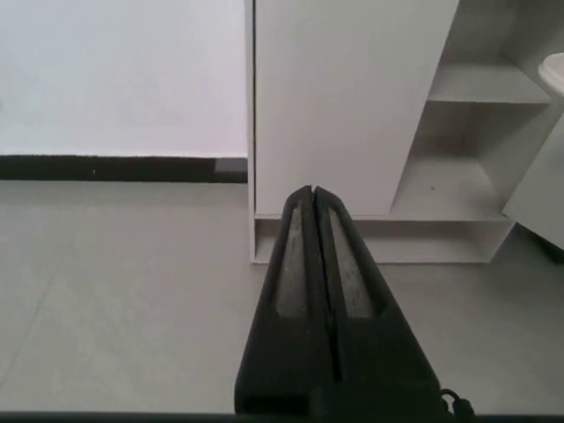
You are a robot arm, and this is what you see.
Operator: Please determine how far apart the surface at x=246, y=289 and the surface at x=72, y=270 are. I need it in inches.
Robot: It comes to 14.7 inches.
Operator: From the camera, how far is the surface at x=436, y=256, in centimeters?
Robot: 86.4 centimeters or so.
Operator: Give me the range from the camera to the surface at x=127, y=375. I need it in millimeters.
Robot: Looks like 671 millimeters.
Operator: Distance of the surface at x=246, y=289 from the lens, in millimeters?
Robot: Estimated at 798 millimeters.
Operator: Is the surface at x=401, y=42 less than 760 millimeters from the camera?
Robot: yes
